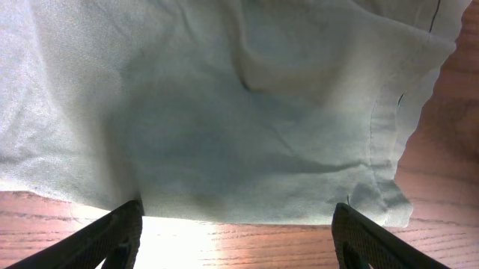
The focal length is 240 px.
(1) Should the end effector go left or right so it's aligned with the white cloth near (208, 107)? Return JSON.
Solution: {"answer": "left"}
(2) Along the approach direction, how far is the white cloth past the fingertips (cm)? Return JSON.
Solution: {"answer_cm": 5.1}
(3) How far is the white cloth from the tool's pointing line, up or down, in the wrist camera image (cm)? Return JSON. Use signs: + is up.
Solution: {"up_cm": 3.0}
